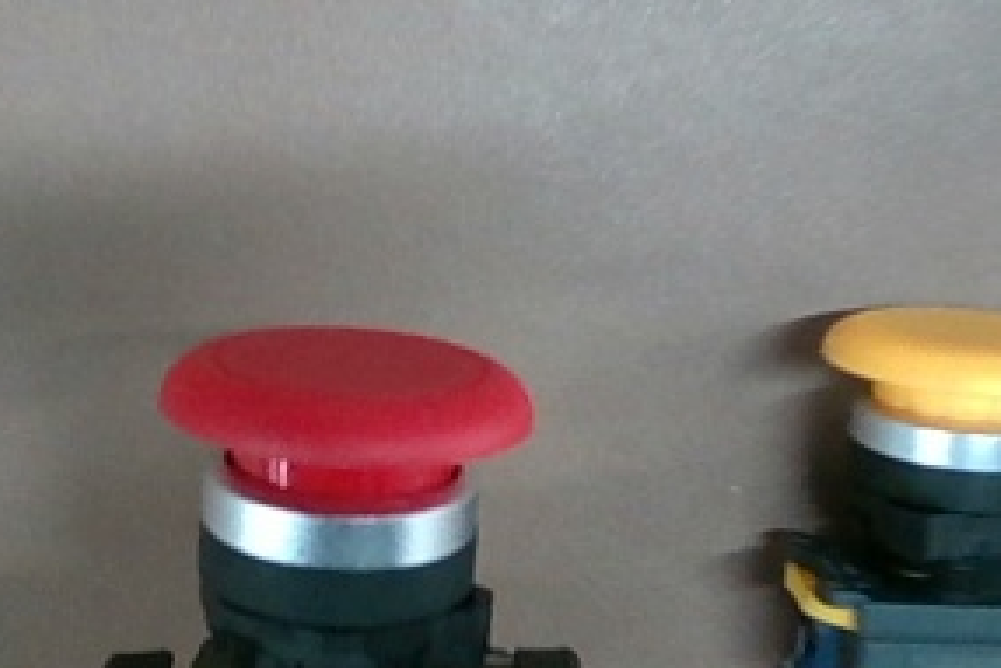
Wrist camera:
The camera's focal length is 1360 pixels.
(1) Keeping the red cap at (344, 400) where it is, which way must the orange-capped twin button be moved to reach it, right or left?
[A] left [B] right
Solution: [A]
(2) Assuming the orange-capped twin button stays put, should the red cap at (344, 400) be carried down or up in the picture to reach it?
[A] down [B] up
Solution: [A]
(3) Would getting the red cap at (344, 400) to the orange-capped twin button involve moving it closer to the camera or farther from the camera?
[A] farther [B] closer
Solution: [A]
